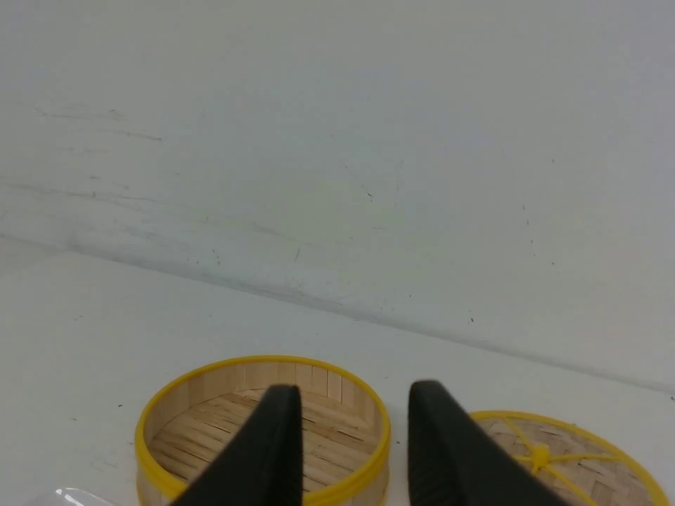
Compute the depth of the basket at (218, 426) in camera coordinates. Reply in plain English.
The basket at (218, 426) sits about 61.1 cm away.

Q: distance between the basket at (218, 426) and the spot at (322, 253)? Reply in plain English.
Roughly 34.6 cm in a straight line.

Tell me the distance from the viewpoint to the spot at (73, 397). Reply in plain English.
69.7 cm or so.

